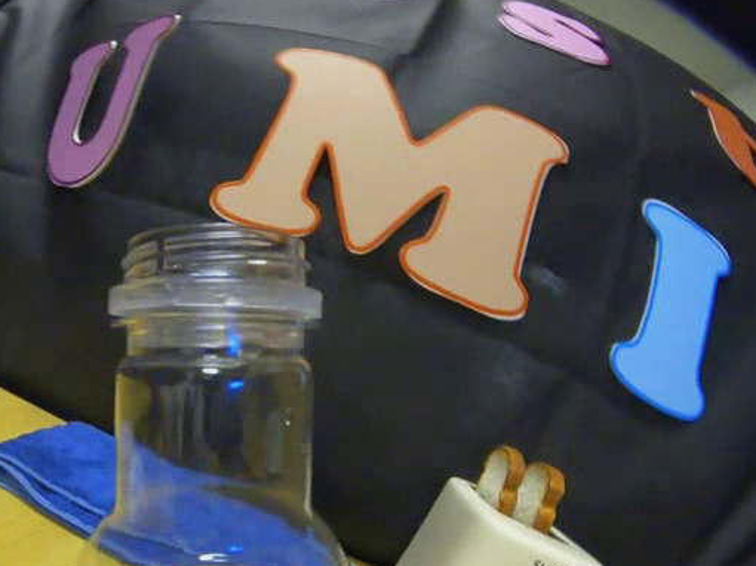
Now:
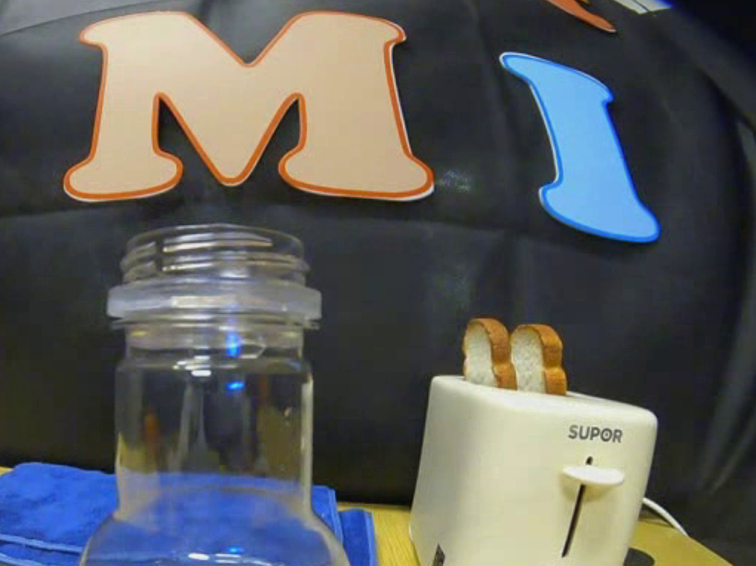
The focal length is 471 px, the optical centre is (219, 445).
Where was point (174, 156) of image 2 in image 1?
[316, 206]
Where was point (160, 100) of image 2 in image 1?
[325, 148]
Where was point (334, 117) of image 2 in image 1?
[468, 221]
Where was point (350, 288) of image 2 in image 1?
[411, 378]
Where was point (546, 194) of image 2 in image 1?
[617, 350]
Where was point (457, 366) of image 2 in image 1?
[474, 476]
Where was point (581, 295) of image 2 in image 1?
[604, 449]
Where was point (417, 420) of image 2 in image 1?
[422, 508]
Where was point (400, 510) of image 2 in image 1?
out of view
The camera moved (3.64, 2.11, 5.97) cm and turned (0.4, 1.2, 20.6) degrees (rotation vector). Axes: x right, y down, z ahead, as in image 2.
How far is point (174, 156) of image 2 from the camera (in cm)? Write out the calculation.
In image 1: (316, 206)
Lens distortion: too large to triangulate
Depth ≈ 39.0 cm
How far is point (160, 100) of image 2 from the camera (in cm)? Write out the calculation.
In image 1: (325, 148)
Lens distortion: too large to triangulate
Depth ≈ 36.7 cm
